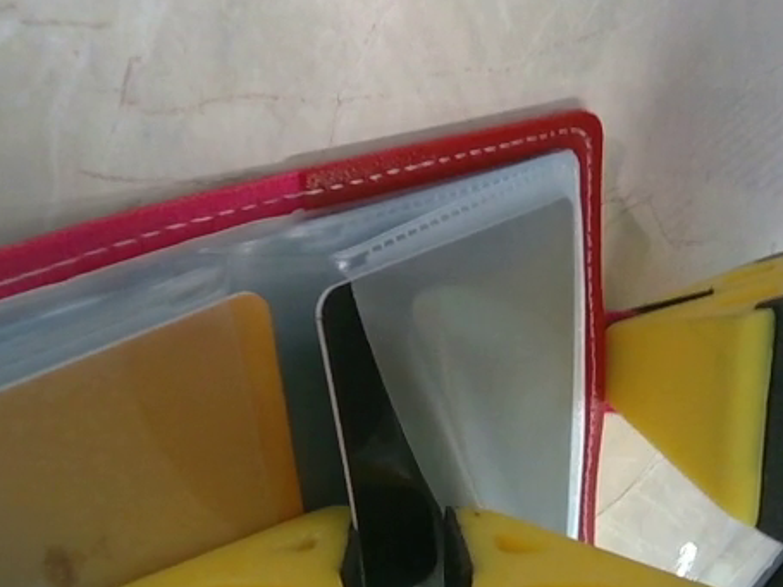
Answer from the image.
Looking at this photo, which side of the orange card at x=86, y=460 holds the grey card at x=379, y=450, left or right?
right
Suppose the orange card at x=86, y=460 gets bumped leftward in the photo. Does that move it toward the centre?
no
